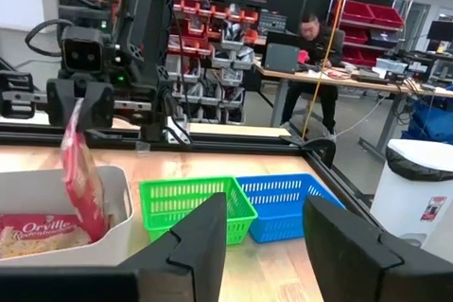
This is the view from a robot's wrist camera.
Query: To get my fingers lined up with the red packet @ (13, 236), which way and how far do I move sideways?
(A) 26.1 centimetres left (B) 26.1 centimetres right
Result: (A) 26.1 centimetres left
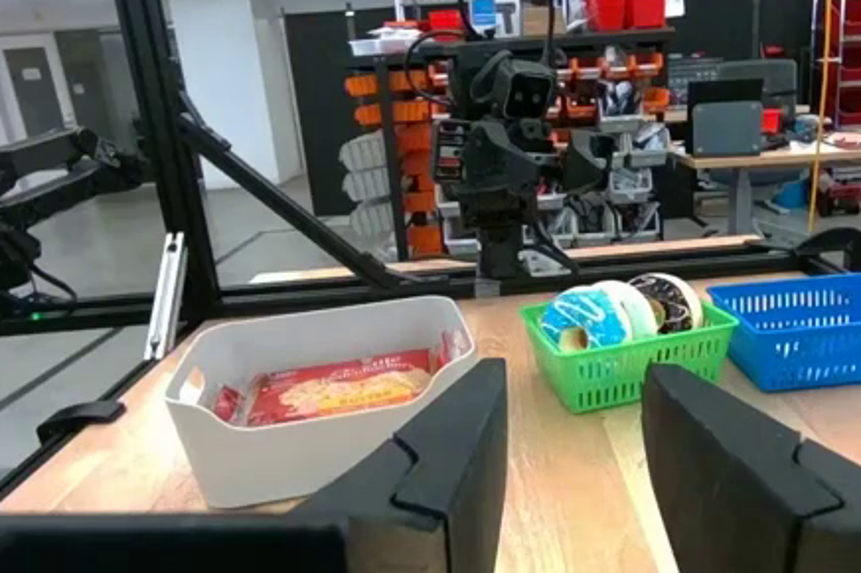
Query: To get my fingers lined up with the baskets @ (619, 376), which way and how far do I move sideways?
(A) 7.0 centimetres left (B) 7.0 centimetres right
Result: (B) 7.0 centimetres right
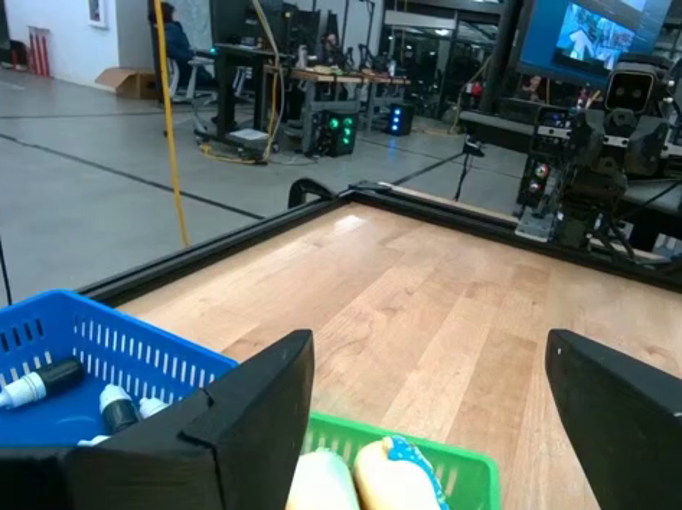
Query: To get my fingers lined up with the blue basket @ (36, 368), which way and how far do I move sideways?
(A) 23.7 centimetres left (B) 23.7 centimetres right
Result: (A) 23.7 centimetres left
